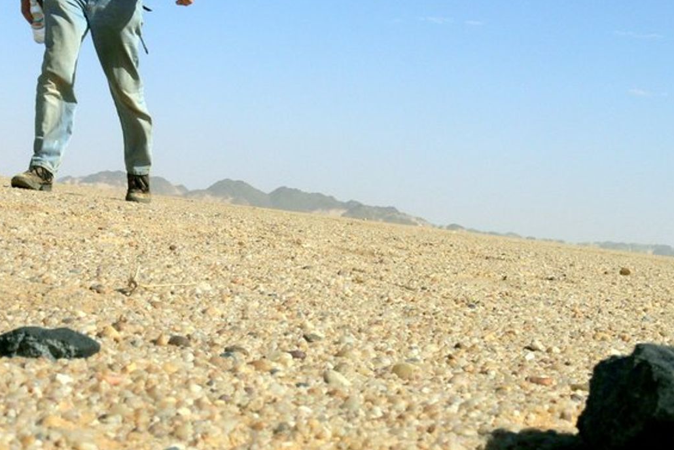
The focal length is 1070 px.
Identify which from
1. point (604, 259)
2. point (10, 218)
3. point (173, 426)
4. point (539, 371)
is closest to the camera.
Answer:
point (173, 426)

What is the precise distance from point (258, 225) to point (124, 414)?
4.12 m

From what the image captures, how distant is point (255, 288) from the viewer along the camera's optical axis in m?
3.85

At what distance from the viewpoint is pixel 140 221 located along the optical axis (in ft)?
17.8

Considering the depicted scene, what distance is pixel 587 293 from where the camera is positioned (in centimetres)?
503

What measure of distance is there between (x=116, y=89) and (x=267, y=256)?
1995mm

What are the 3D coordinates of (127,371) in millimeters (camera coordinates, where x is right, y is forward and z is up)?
(-486, 2480, -341)

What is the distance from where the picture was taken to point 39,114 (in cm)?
608

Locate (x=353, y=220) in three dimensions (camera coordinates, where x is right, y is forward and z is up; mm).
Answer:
(147, 9823, 42)

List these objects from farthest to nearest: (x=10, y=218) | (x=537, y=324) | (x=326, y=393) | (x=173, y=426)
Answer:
(x=10, y=218), (x=537, y=324), (x=326, y=393), (x=173, y=426)

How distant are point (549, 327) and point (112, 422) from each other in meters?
2.07

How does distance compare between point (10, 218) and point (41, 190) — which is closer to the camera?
point (10, 218)

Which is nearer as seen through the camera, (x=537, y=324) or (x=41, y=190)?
(x=537, y=324)

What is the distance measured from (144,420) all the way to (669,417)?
1.03 meters

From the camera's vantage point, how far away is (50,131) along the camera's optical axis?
6.13 metres

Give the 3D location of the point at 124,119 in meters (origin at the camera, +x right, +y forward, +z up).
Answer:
(-1.26, 6.37, 0.63)

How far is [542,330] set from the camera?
3.72m

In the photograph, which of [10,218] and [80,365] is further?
[10,218]

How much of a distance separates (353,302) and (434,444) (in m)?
1.63

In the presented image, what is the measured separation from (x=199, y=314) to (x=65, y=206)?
2.45 meters

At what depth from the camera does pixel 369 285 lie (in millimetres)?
4307

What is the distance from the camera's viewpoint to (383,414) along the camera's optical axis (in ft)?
7.86

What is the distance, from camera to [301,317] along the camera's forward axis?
3424 mm
